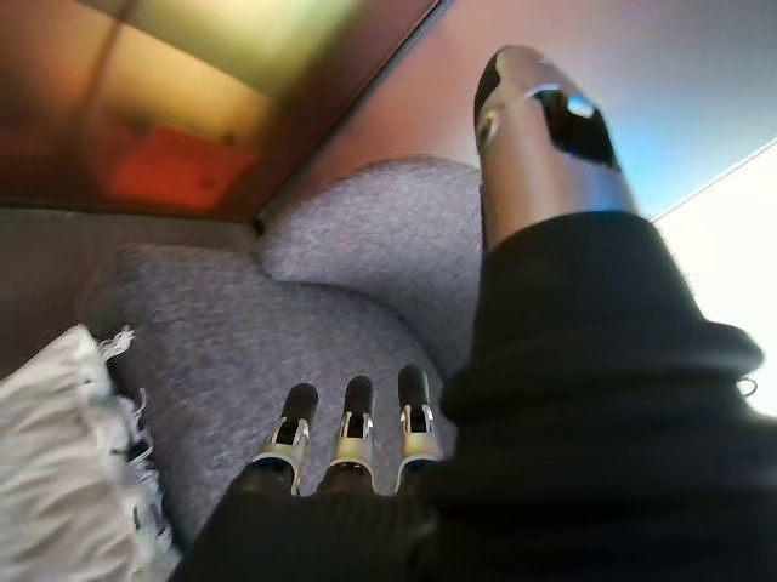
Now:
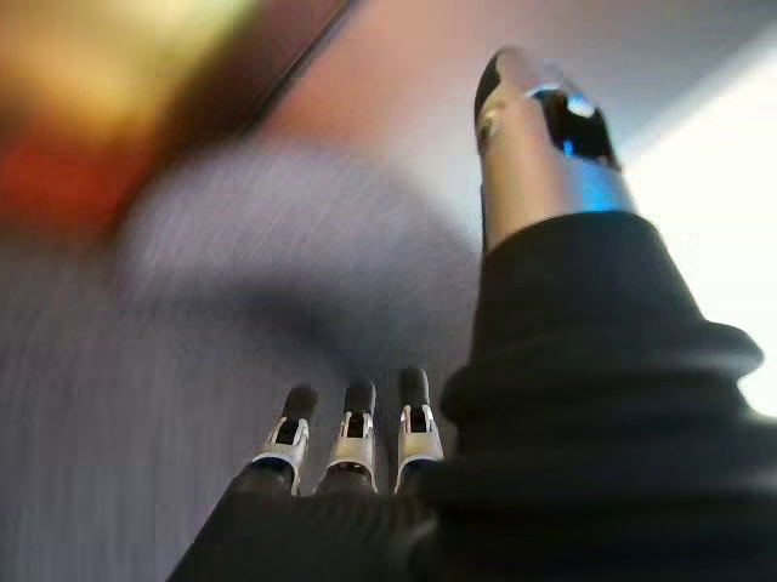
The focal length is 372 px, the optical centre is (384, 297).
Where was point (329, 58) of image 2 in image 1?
[415, 62]
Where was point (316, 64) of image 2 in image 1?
[401, 68]
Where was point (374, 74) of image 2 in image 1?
[460, 80]
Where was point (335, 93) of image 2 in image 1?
[419, 98]
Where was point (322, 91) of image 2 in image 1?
[406, 95]
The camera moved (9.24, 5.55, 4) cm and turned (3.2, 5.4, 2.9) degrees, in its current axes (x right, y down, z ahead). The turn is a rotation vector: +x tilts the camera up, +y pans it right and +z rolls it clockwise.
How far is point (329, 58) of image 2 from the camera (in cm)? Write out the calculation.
In image 1: (415, 62)
Lens distortion: small
With the camera's turn undone = (415, 62) rotated by (-3.2, -5.4, -2.9) degrees = (368, 90)
Shift in x = 368 - 329 = 39 px
Pixels from centre = 368 - 384 = -16 px
Depth = (focal length × move right - pixels from centre × move ahead) / shift = (372 × 9.24 - (-16) × 4) / 39 = (3437.28 - (-64)) / 39 = 3501.28 / 39 = 89.8 cm
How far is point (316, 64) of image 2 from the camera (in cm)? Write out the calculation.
In image 1: (401, 68)
Lens distortion: small
With the camera's turn undone = (401, 68) rotated by (-3.2, -5.4, -2.9) degrees = (355, 96)
Shift in x = 355 - 316 = 39 px
Pixels from centre = 355 - 384 = -29 px
Depth = (focal length × move right - pixels from centre × move ahead) / shift = (372 × 9.24 - (-29) × 4) / 39 = (3437.28 - (-116)) / 39 = 3553.28 / 39 = 91.1 cm
